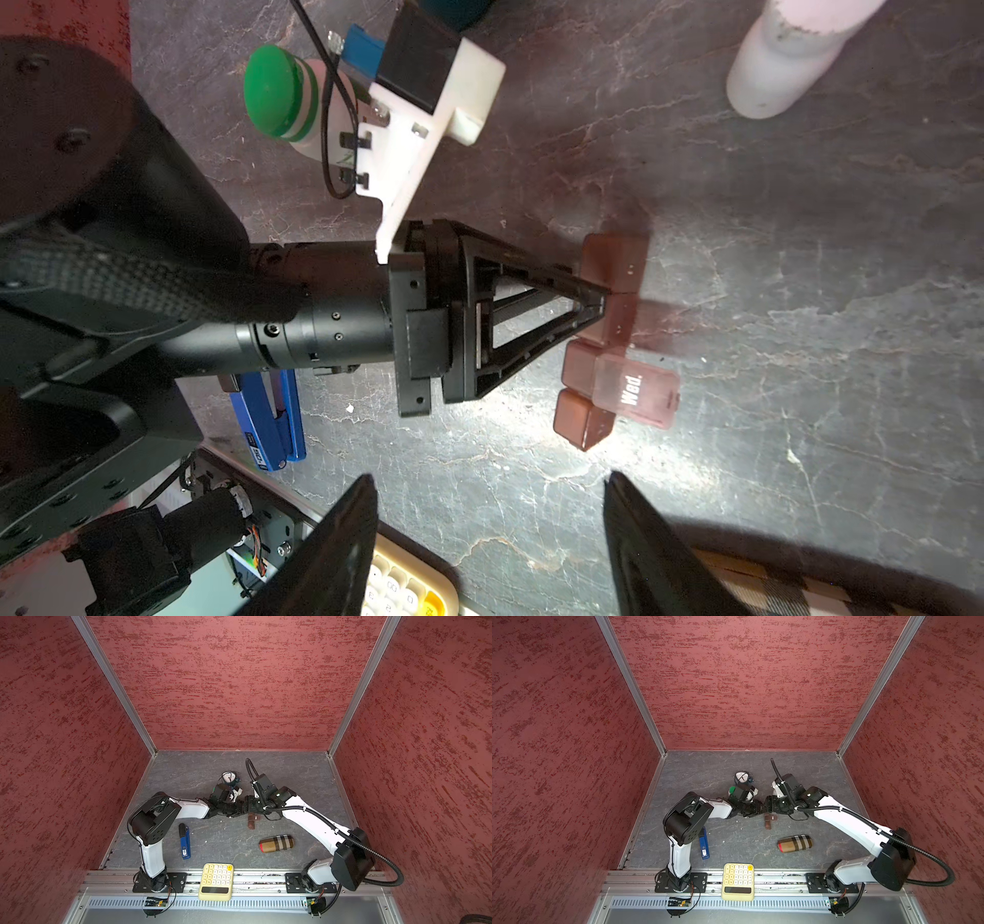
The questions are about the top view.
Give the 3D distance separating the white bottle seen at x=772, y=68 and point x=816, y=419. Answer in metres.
0.160 m
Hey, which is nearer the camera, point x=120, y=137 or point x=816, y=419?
point x=120, y=137
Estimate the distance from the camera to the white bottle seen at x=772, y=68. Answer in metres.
0.141 m
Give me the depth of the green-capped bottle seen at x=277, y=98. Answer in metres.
0.176 m
